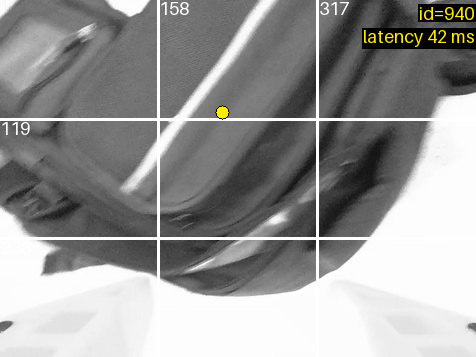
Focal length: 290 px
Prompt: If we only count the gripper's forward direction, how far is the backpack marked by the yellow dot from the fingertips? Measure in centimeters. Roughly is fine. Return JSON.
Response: {"value_cm": 12}

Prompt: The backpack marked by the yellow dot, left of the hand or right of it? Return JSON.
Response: {"value": "left"}

